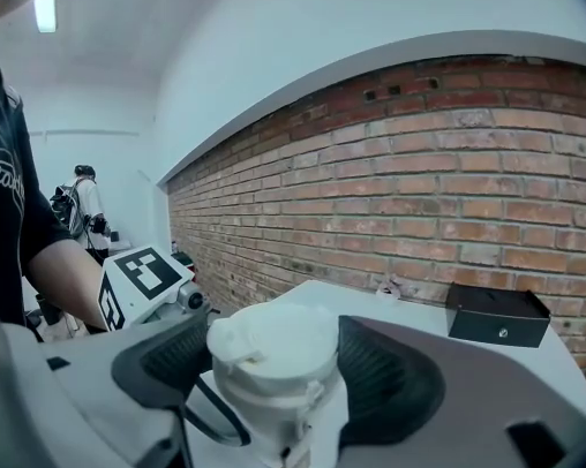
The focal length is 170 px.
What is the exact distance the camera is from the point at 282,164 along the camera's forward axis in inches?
26.61

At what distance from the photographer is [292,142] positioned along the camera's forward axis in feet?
2.062

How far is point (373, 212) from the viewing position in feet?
1.627

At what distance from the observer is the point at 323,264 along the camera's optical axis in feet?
2.043

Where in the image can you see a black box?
(496,316)

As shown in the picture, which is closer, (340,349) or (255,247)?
(340,349)

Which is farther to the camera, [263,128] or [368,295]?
[263,128]

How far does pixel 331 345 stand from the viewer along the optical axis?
0.273 ft

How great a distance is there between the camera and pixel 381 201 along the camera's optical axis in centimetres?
47.7

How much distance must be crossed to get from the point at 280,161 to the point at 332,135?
240 millimetres

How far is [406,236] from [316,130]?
1.475 ft

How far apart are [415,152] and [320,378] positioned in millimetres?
535

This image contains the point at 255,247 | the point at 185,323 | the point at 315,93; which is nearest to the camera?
the point at 185,323

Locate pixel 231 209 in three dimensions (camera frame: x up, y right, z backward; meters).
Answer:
(0.141, -0.351, -0.941)

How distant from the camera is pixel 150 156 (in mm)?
1616

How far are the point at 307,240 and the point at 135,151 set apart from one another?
2.348 meters

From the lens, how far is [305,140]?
0.593 metres

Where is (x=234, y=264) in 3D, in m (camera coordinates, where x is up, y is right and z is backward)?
(-0.186, -0.344, -0.992)
